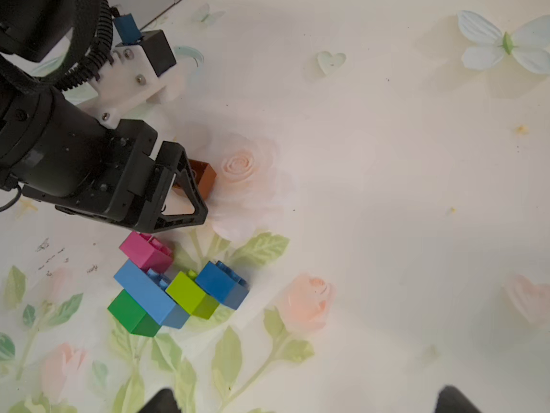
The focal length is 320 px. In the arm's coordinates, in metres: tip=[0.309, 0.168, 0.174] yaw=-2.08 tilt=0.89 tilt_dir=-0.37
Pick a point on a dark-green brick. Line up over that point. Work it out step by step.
Dark-green brick: pixel (133, 315)
Going straight down, the gripper lands at: (344, 380)
Offset right in the image ≈ -0.169 m
Offset up in the image ≈ 0.043 m
Image right, in the arm's axes = (cos(yaw), sin(yaw)) = (cos(-2.08), sin(-2.08)) = (-0.487, -0.873)
Image up, in the arm's axes = (-sin(yaw), cos(yaw)) = (0.873, -0.487)
Move = offset right × image right + offset up × image up = -0.169 × (-0.487, -0.873) + 0.043 × (0.873, -0.487) = (0.120, 0.127) m
New position = tip + move = (0.309, 0.168) + (0.120, 0.127) = (0.429, 0.295) m
Distance to move = √(0.120² + 0.127²) = 0.175 m
Lined up before moving (within 0.02 m)? 0.175 ≥ 0.02, so no
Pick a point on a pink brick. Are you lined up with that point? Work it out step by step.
Pink brick: pixel (146, 250)
Going straight down, the gripper lands at: (344, 380)
Offset right in the image ≈ -0.169 m
Offset up in the image ≈ 0.095 m
Image right, in the arm's axes = (cos(yaw), sin(yaw)) = (cos(-2.08), sin(-2.08)) = (-0.487, -0.873)
Image up, in the arm's axes = (-sin(yaw), cos(yaw)) = (0.873, -0.487)
Move = offset right × image right + offset up × image up = -0.169 × (-0.487, -0.873) + 0.095 × (0.873, -0.487) = (0.165, 0.101) m
New position = tip + move = (0.309, 0.168) + (0.165, 0.101) = (0.474, 0.269) m
Distance to move = √(0.165² + 0.101²) = 0.193 m
Lined up (within 0.02 m)? 0.193 ≥ 0.02, so no
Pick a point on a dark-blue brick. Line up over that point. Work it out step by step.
Dark-blue brick: pixel (222, 284)
Going straight down, the gripper lands at: (344, 380)
Offset right in the image ≈ -0.093 m
Offset up in the image ≈ 0.065 m
Image right, in the arm's axes = (cos(yaw), sin(yaw)) = (cos(-2.08), sin(-2.08)) = (-0.487, -0.873)
Image up, in the arm's axes = (-sin(yaw), cos(yaw)) = (0.873, -0.487)
Move = offset right × image right + offset up × image up = -0.093 × (-0.487, -0.873) + 0.065 × (0.873, -0.487) = (0.102, 0.050) m
New position = tip + move = (0.309, 0.168) + (0.102, 0.050) = (0.411, 0.218) m
Distance to move = √(0.102² + 0.050²) = 0.114 m
Lined up before moving (within 0.02 m)? 0.114 ≥ 0.02, so no
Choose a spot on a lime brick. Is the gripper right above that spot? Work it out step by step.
Lime brick: pixel (193, 296)
Going straight down, the gripper lands at: (344, 380)
Offset right in the image ≈ -0.117 m
Offset up in the image ≈ 0.056 m
Image right, in the arm's axes = (cos(yaw), sin(yaw)) = (cos(-2.08), sin(-2.08)) = (-0.487, -0.873)
Image up, in the arm's axes = (-sin(yaw), cos(yaw)) = (0.873, -0.487)
Move = offset right × image right + offset up × image up = -0.117 × (-0.487, -0.873) + 0.056 × (0.873, -0.487) = (0.106, 0.075) m
New position = tip + move = (0.309, 0.168) + (0.106, 0.075) = (0.415, 0.243) m
Distance to move = √(0.106² + 0.075²) = 0.130 m
Lined up (within 0.02 m)? 0.130 ≥ 0.02, so no
